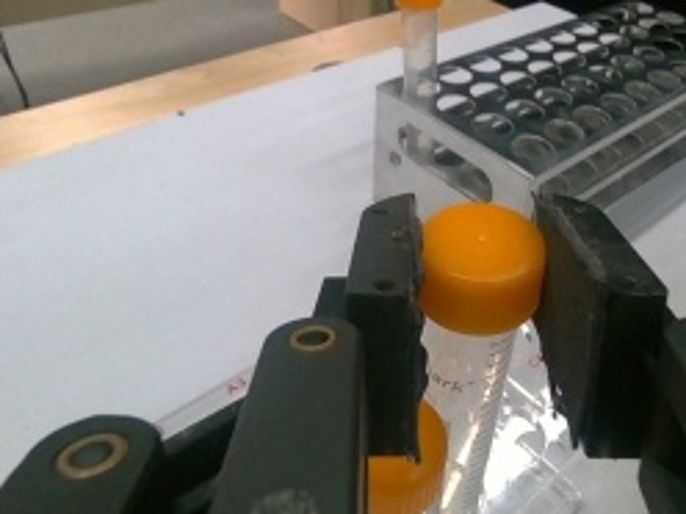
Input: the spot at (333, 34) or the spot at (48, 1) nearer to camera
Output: the spot at (333, 34)
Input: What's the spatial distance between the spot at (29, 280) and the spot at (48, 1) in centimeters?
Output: approx. 133.3 centimetres
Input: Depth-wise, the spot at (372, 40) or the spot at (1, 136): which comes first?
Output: the spot at (1, 136)
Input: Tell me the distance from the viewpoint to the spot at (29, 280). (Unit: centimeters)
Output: approx. 30.5 centimetres
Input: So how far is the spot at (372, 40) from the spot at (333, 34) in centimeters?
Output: approx. 3.8 centimetres
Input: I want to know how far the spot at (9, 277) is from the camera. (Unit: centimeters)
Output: approx. 30.6 centimetres
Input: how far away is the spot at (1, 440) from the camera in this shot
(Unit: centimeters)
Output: approx. 24.3 centimetres
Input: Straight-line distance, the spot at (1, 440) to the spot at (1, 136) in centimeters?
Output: approx. 27.0 centimetres
